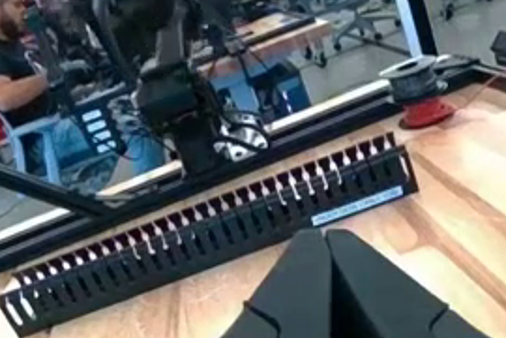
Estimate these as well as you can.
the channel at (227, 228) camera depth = 55.7 cm
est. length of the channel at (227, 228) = 39.5 cm
